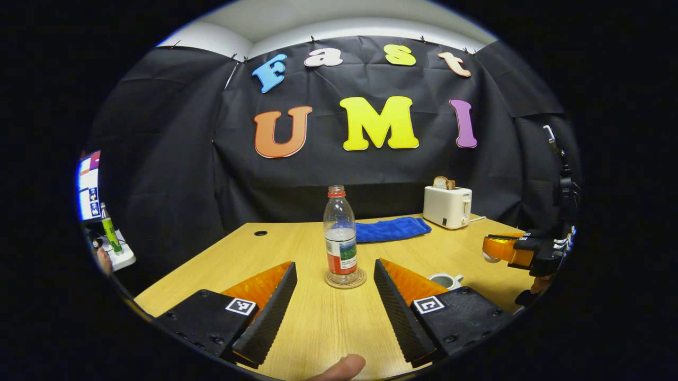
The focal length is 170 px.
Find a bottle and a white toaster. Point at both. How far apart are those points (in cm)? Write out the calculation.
Bottle: pixel (337, 218), depth: about 26.7 cm
White toaster: pixel (446, 202), depth: about 50.6 cm
Offset across the image: about 38.2 cm
Depth offset = 50.6 - 26.7 = 23.9 cm
Total distance = sqrt(offset across the image^2 + depth offset^2) = sqrt(38.2^2 + 23.9^2) = 45.1 cm
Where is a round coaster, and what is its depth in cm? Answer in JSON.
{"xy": [361, 278], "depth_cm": 30.0}
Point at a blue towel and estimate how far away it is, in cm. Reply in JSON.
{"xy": [403, 228], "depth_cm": 51.4}
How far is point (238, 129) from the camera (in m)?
0.677
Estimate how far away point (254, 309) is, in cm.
6.2
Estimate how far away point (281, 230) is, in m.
0.611
